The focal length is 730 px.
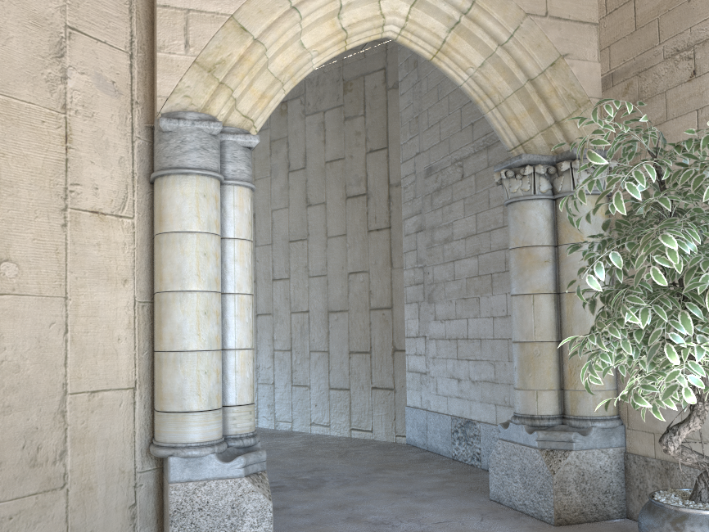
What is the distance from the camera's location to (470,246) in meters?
4.86

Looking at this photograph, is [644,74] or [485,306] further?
[485,306]

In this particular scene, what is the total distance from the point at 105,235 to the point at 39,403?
0.68 metres

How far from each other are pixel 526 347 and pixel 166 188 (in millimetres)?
1846

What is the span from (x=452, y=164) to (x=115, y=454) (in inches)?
126

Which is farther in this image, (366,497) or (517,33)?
(366,497)

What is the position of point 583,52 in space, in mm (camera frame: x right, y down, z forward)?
(1118, -1041, 3595)

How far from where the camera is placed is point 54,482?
2.50 m

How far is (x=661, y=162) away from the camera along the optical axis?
7.76ft

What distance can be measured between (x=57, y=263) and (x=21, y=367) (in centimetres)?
39

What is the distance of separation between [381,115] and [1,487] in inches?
179

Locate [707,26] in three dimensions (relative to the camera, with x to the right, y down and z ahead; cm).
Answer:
(143, -97, 299)

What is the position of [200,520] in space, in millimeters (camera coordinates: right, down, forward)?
(-587, 967, 2723)

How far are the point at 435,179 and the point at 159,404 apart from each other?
10.3 ft

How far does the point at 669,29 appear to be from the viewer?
3191 mm

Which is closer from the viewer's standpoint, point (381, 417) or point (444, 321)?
point (444, 321)

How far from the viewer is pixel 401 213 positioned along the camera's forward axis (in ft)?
19.6

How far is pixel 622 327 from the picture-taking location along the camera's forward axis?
2183mm

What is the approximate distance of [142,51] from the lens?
303cm

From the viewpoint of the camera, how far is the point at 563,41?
356 cm

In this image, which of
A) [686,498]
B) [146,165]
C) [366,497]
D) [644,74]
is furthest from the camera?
[366,497]

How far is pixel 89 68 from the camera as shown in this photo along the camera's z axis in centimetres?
278

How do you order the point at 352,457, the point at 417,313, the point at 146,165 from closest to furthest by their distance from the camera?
the point at 146,165, the point at 352,457, the point at 417,313
